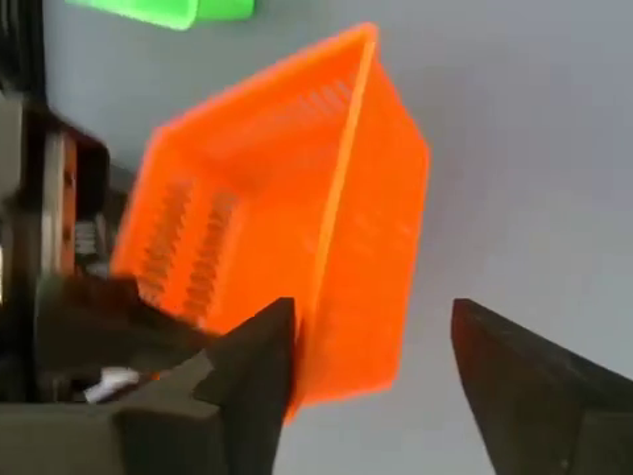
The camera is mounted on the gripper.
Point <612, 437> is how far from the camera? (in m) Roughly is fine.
0.05 meters

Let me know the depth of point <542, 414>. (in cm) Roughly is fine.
7 centimeters

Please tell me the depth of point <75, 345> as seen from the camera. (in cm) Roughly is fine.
14 centimeters

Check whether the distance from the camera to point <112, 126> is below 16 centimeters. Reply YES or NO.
NO

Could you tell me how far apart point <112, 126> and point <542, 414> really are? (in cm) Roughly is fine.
32 centimeters

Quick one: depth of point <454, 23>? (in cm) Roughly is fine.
19 centimeters

